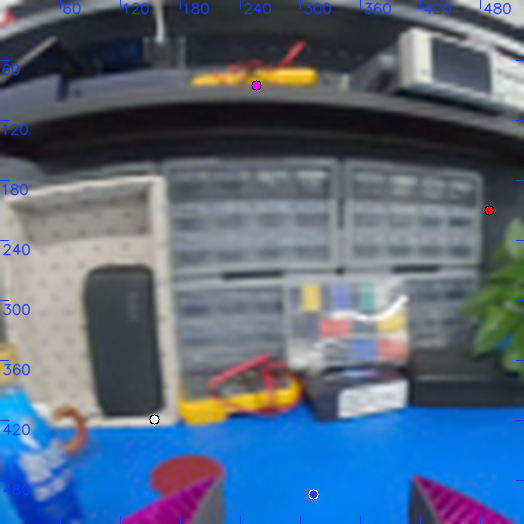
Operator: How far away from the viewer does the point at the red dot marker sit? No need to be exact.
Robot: It's roughly 86 cm from the lens.
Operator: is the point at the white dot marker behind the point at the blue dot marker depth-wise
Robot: yes
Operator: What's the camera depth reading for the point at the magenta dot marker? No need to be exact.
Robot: Somewhere near 49 cm.
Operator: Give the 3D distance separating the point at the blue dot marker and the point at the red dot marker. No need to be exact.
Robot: It comes to 78 cm.
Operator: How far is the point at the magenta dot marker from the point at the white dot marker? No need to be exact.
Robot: Estimated: 48 cm.
